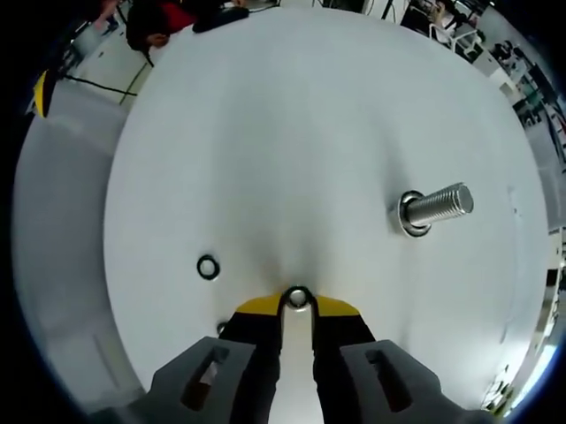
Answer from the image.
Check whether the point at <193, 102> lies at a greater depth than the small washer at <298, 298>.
Yes.
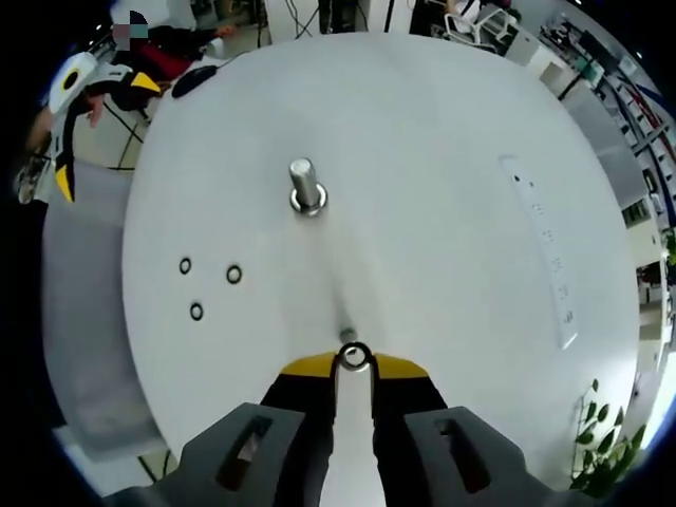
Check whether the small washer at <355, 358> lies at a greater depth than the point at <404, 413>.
Yes.
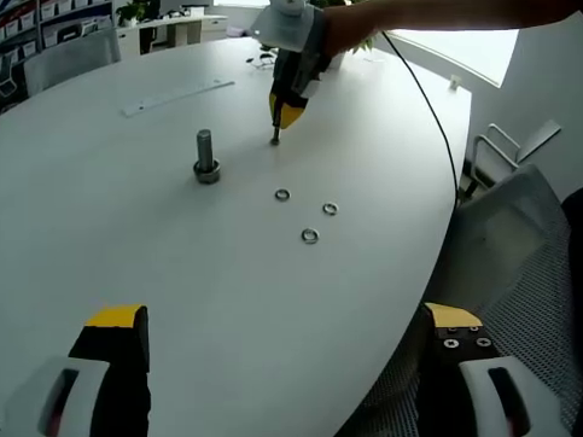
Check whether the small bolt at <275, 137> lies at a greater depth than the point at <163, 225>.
Yes.
